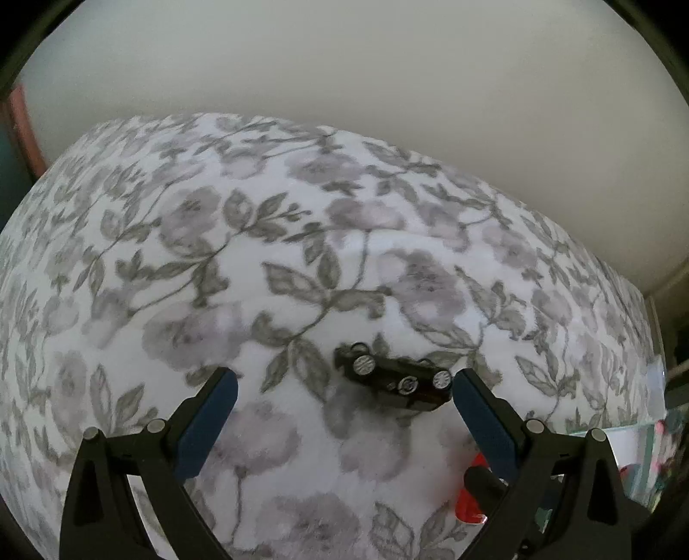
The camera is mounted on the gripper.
Is pixel (398, 271) nearer the camera than pixel (224, 499), or is it the reverse?
A. pixel (398, 271) B. pixel (224, 499)
B
Please compare pixel (425, 154) and pixel (339, 89) and say which is nearer to the camera.
A. pixel (425, 154) B. pixel (339, 89)
B
Say the depth of pixel (382, 332).
A. 17.2 cm B. 8.1 cm C. 1.8 cm D. 3.8 cm
A
How much distance separates the camera from pixel (324, 441)?
A. 13.7 cm B. 56.0 cm C. 113.1 cm D. 27.7 cm
A
Does the gap between the lens and pixel (221, 207) exceed 30 cm?
A. No B. Yes
A
Estimate the real-world distance between pixel (339, 89) and pixel (224, 499).
A. 41.9 cm B. 85.7 cm C. 20.5 cm D. 10.0 cm
A
